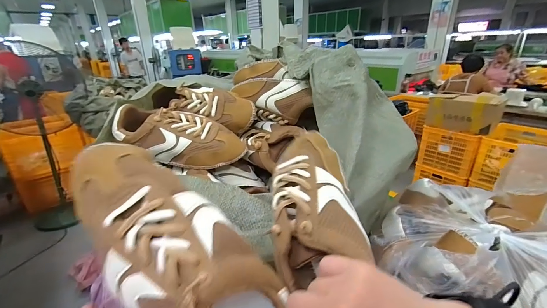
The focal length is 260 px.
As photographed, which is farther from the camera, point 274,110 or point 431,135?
point 431,135

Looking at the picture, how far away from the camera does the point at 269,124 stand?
1.594ft

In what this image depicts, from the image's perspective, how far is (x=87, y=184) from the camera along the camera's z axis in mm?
202

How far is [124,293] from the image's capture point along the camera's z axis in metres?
0.186

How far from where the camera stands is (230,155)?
0.427m

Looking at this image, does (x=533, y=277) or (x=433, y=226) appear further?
(x=433, y=226)

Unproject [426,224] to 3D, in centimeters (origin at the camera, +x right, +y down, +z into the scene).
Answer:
(25.1, 11.5, 42.6)

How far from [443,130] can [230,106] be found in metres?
2.459

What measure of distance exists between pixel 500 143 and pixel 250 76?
2.635 m

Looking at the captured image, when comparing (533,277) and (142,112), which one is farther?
(142,112)

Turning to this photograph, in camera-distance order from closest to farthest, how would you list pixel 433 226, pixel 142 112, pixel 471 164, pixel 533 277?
pixel 533 277
pixel 433 226
pixel 142 112
pixel 471 164

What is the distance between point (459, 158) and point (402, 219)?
231.3 cm

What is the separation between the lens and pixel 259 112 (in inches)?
19.36

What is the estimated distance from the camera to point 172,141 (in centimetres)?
41.8

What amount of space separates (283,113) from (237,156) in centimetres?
11.2

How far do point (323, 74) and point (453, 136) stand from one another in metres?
2.413

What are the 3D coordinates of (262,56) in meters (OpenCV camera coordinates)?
(-0.027, -0.244, 0.652)

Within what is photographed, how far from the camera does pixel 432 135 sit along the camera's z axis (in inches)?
94.56

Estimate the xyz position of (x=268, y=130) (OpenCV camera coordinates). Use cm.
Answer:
(-0.9, -4.4, 47.6)

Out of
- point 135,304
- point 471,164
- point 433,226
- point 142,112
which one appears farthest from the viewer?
point 471,164

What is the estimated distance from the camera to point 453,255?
31.1cm

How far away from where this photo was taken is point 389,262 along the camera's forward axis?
14.87 inches

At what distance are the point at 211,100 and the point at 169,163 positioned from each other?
13.1 cm
